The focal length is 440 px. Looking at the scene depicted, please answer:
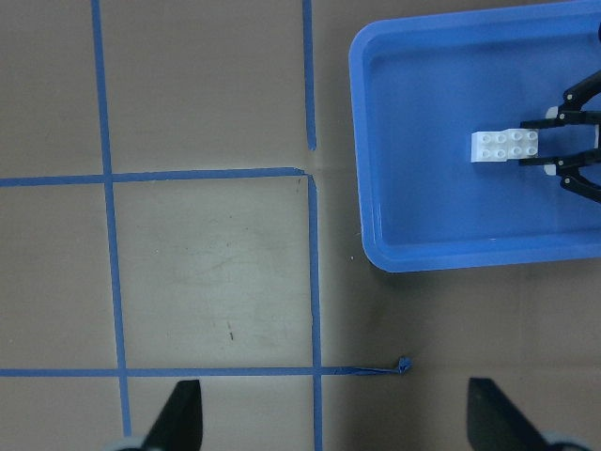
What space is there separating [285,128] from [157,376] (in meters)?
0.34

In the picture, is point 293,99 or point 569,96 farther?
point 293,99

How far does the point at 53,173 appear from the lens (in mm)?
516

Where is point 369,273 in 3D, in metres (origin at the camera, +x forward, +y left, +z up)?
(0.509, -0.078, -0.054)

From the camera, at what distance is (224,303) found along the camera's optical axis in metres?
0.52

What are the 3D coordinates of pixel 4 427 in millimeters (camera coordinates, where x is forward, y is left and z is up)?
(554, 383, -256)

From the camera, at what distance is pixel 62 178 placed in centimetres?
51.7

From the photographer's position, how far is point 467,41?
0.47 metres

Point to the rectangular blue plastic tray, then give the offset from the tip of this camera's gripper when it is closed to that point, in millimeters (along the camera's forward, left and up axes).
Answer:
(423, 216), offset (338, -126, 70)

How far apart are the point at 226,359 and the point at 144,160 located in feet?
0.84

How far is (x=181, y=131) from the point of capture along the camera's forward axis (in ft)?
1.65

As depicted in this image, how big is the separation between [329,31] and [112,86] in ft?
0.84

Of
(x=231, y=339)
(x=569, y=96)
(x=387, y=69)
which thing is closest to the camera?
(x=569, y=96)

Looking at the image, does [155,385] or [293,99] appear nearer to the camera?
[293,99]

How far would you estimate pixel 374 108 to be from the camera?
48.7 cm

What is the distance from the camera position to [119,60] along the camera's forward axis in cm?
49.9

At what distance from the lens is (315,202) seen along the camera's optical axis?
504mm

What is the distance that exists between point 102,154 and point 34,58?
13.5 cm
